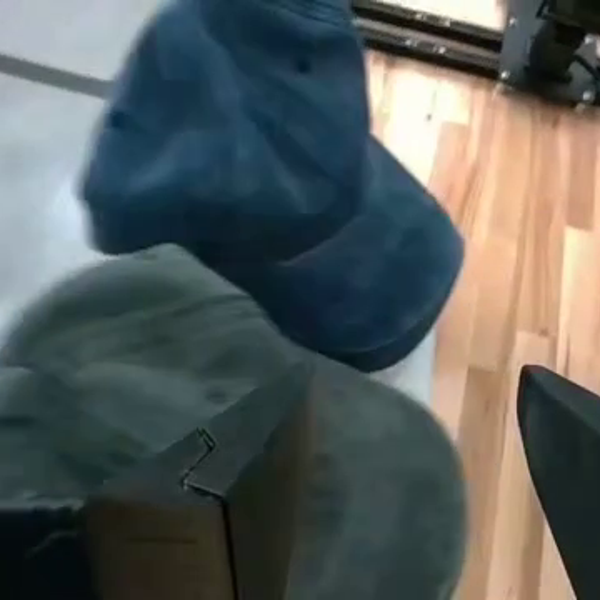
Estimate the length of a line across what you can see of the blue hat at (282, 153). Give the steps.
Physical size ~ 21.7 cm
Edge pixels: (120, 77), (459, 236)
Size in pixels = sqrt((459 - 120)**2 + (236 - 77)**2) = 374 px
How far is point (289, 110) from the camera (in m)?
0.28
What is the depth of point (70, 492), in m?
0.18
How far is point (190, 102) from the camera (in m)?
0.24
